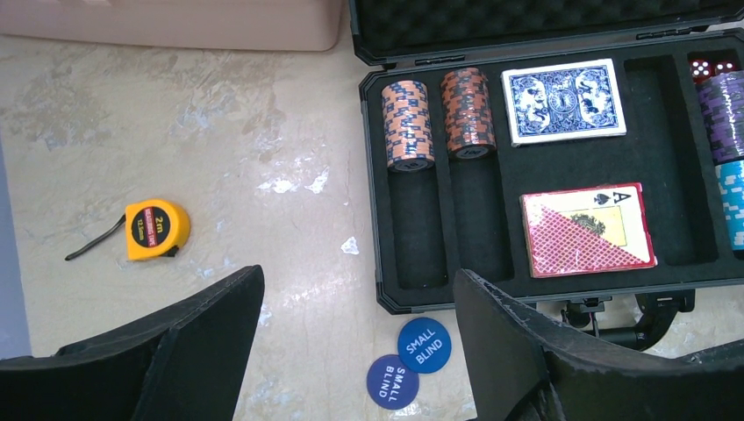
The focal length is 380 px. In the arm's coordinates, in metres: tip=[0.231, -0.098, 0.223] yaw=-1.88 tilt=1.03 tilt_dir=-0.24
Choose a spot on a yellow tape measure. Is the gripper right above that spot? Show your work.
Yellow tape measure: at (156, 219)
Spot straight below the gripper: (385, 280)
Error right in the image ≈ -0.224 m
Error up in the image ≈ 0.056 m
Image right, in the arm's axes = (cos(yaw), sin(yaw)) = (cos(-1.88), sin(-1.88)) = (-0.304, -0.953)
Image up, in the arm's axes = (-sin(yaw), cos(yaw)) = (0.953, -0.304)
Move = error right × image right + error up × image up = -0.224 × (-0.304, -0.953) + 0.056 × (0.953, -0.304) = (0.121, 0.196) m
Target = tip + move = (0.231, -0.098) + (0.121, 0.196) = (0.352, 0.098) m
Distance to move = √(0.121² + 0.196²) = 0.230 m
Lined up (within 0.02 m)? 0.230 ≥ 0.02, so no
